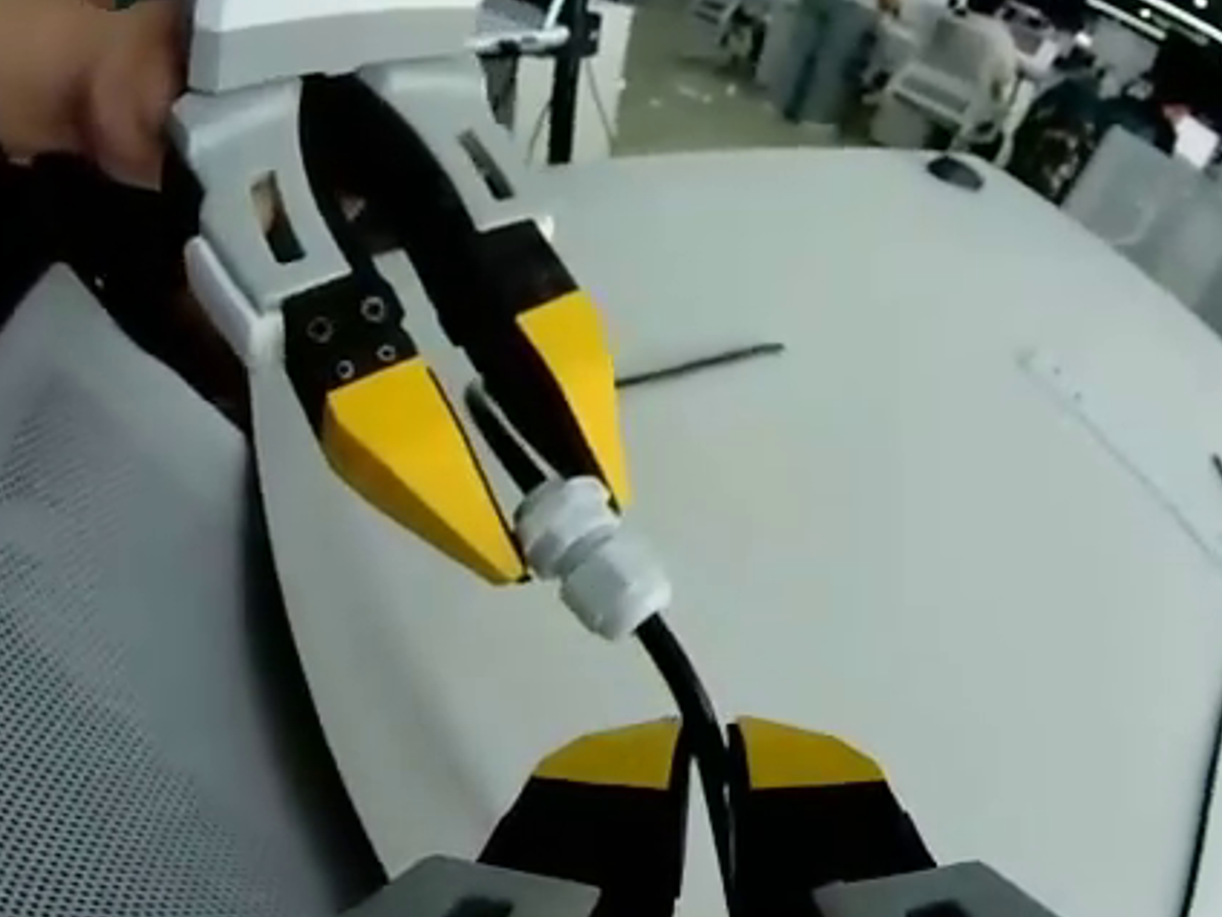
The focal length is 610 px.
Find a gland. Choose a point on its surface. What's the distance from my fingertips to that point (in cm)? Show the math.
Where the fingertips would meet: at (705, 706), depth ≈ 12.5 cm
Gland: at (589, 534), depth ≈ 11.4 cm
Ahead = object depth - fingertip depth = 11.4 - 12.5 = -1.1 cm
Right of the fingertips ≈ -2.3 cm
Down from the fingertips ≈ -4.1 cm
Distance = sqrt(ahead^2 + right^2 + down^2) = sqrt((-1.1)^2 + (-2.3)^2 + (-4.1)^2) = 4.8 cm
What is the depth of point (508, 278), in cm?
12.8
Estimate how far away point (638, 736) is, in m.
0.10
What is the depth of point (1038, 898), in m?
0.18
